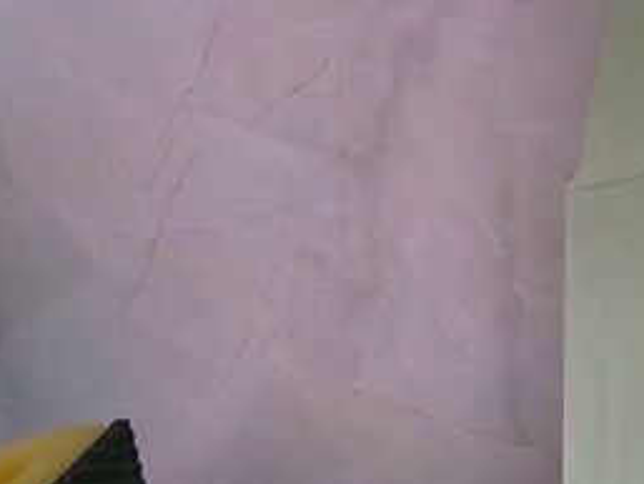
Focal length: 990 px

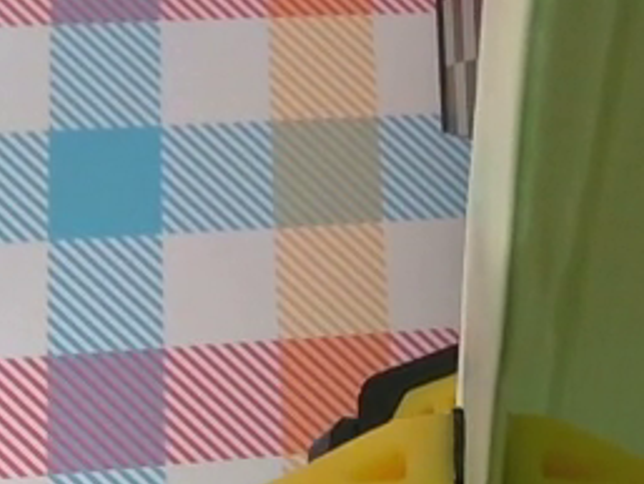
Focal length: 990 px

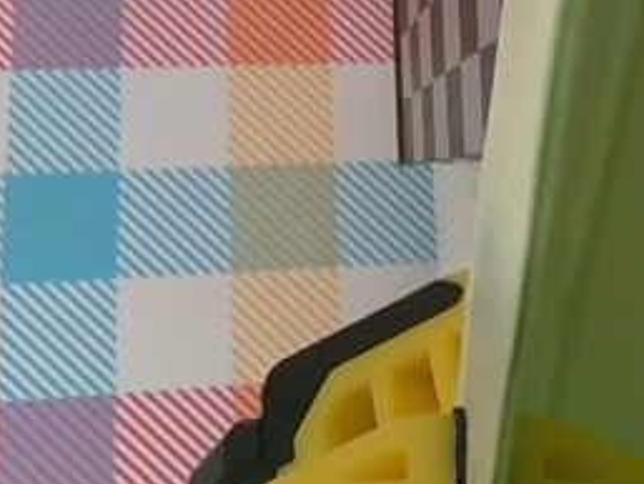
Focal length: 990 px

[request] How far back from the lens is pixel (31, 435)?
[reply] 800 mm
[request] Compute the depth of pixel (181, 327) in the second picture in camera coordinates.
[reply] 805 mm
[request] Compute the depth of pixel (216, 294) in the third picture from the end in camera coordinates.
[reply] 244 mm
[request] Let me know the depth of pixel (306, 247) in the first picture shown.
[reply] 219 mm
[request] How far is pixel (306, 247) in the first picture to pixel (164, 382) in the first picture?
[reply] 78 mm
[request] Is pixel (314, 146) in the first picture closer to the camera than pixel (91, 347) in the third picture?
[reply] Yes
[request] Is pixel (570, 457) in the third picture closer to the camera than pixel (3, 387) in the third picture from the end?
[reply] Yes
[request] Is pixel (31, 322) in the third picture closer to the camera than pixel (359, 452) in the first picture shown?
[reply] No
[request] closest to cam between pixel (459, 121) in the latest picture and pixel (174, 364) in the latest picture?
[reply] Pixel (459, 121) in the latest picture
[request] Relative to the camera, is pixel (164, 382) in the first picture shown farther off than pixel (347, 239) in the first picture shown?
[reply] Yes
